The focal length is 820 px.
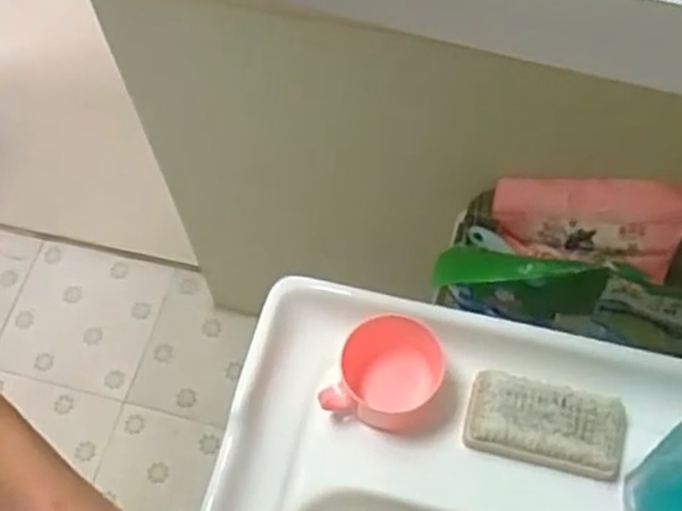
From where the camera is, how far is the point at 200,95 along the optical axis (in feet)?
3.356

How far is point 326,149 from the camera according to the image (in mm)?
1052

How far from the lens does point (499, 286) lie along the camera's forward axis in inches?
30.27

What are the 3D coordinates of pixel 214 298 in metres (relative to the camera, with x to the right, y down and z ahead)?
(-0.251, 0.085, 1.617)

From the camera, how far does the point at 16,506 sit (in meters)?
0.392

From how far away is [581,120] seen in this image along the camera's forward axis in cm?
93.0

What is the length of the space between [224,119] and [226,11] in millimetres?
190

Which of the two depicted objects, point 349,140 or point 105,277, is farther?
point 105,277

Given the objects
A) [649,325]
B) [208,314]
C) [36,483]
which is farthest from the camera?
[208,314]

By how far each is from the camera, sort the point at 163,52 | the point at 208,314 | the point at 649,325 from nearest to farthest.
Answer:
1. the point at 649,325
2. the point at 163,52
3. the point at 208,314

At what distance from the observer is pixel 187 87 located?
1.015 meters

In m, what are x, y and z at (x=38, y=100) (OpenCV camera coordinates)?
(-0.697, -0.355, 1.905)

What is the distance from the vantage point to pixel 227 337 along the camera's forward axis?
1.573m

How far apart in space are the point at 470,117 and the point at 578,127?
0.119 metres

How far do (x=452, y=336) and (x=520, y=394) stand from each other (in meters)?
0.074

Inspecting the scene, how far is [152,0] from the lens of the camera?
902 millimetres

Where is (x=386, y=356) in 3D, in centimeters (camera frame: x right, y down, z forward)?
(3.5, 7.8, 63.5)

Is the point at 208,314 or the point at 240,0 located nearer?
the point at 240,0

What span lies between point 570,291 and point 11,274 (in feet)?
4.170

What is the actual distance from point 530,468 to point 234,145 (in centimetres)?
61.0

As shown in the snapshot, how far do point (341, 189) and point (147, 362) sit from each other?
2.129 feet

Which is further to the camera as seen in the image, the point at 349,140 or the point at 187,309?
the point at 187,309

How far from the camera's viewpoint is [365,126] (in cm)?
100.3
